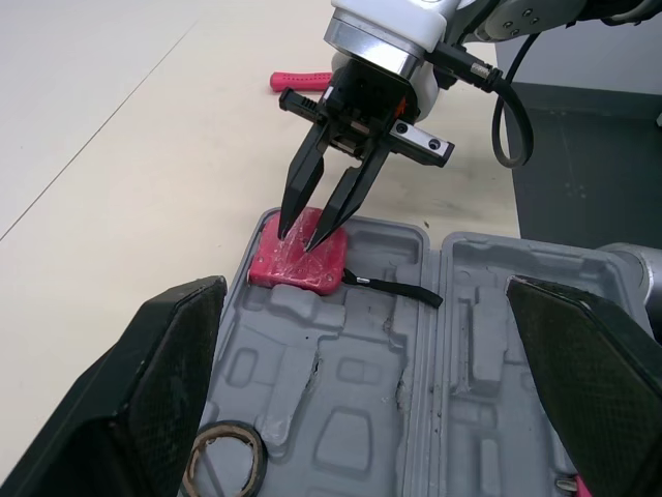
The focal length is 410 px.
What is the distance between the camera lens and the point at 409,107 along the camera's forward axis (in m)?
0.222

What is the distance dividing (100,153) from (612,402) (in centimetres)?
42.7

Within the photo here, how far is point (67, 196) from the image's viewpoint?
343 mm

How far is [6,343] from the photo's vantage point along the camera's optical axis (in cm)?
25.8

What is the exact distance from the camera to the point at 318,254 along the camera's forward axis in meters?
0.266

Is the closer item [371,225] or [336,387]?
[336,387]

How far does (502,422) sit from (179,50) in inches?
20.91

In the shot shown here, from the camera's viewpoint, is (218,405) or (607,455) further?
(218,405)

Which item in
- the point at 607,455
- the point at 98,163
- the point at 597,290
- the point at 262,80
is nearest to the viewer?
the point at 607,455

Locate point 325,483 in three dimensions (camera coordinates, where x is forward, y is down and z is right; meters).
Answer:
(0.198, 0.114, -0.005)

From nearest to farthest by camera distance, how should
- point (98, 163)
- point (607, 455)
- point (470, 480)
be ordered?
point (607, 455), point (470, 480), point (98, 163)

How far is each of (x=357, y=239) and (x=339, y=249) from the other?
1.05 inches

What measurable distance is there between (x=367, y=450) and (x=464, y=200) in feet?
0.674

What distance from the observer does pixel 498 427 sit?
0.211 metres

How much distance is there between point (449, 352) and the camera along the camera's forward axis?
22.7cm

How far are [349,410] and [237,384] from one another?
0.208 feet

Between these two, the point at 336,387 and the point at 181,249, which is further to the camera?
the point at 181,249

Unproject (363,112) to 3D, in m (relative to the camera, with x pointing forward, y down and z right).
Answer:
(0.217, -0.073, 0.015)

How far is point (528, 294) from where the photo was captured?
0.093 metres

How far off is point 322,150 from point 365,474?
6.93 inches

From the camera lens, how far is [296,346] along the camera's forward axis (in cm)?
23.9

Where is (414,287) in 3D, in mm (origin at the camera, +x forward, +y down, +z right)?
(249, 23, 48)

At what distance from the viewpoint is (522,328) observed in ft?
0.314
